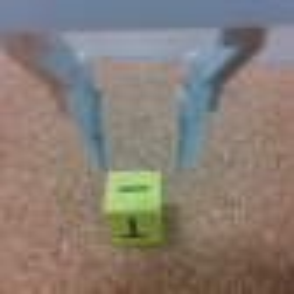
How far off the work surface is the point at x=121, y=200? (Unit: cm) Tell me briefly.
It's 3.5 centimetres up.
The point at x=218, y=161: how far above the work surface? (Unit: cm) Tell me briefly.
Its height is 0.0 centimetres.
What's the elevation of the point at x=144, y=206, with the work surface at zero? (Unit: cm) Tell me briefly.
It's 3.5 centimetres up.
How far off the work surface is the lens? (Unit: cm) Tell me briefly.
It's 21.1 centimetres up.
